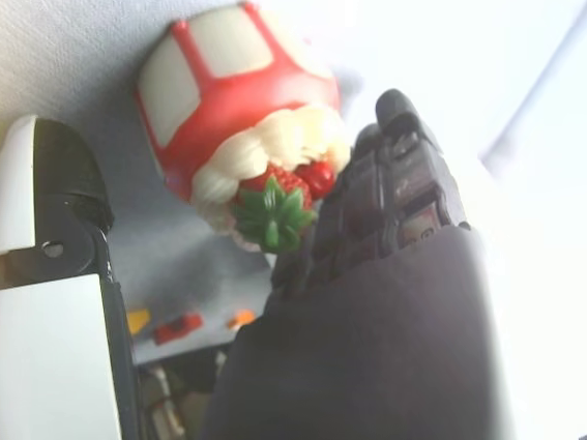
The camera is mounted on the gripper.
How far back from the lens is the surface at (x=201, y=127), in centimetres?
9.4 cm from the camera.

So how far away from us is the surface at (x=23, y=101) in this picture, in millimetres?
Roughly 101 mm.

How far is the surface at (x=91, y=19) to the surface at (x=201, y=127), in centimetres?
approx 4.1 cm

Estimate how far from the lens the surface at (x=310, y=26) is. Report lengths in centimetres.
Roughly 12.9 cm.

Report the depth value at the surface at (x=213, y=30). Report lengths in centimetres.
Looks like 10.2 cm.

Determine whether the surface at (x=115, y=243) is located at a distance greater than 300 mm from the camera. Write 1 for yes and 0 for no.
0

